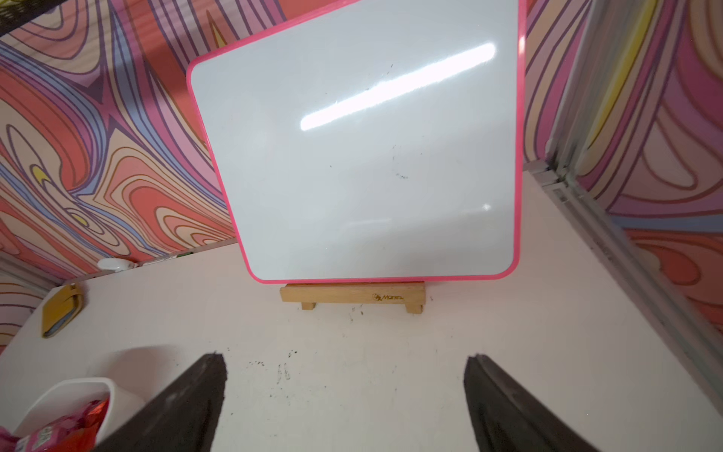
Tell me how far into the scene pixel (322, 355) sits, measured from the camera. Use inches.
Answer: roughly 13.3 in
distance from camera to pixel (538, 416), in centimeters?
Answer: roughly 6.5 cm
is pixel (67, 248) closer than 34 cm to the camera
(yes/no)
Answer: no
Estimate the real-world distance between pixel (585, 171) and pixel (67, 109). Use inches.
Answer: roughly 32.5 in
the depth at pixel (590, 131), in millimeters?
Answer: roughly 382 mm
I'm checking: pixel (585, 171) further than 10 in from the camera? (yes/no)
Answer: yes
